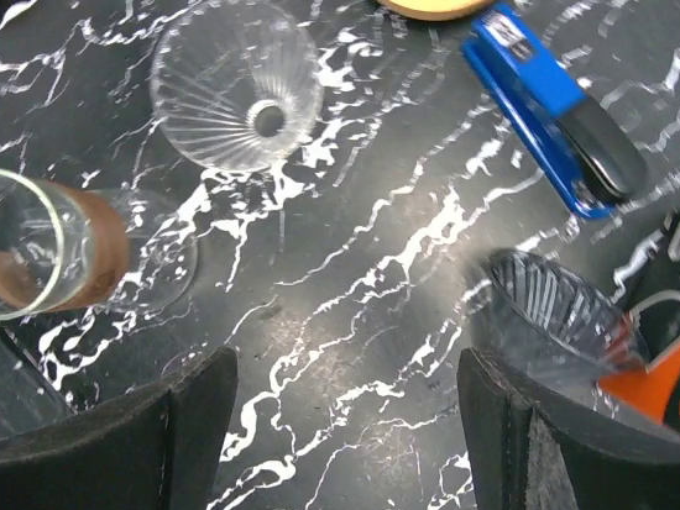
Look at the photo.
Please say distance from gripper finger tip until the blue stapler @ (585, 153). Answer: about 8.3 inches
